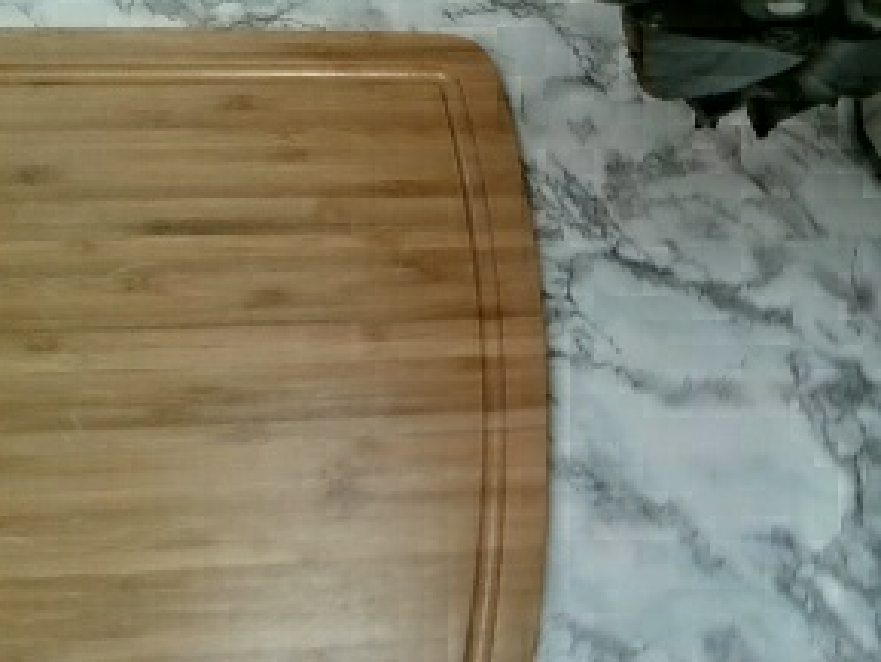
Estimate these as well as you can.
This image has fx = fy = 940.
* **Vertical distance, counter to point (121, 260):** 2 cm
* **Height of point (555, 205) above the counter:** 0 cm
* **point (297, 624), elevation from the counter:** 2 cm
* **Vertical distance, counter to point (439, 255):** 2 cm
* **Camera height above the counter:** 39 cm
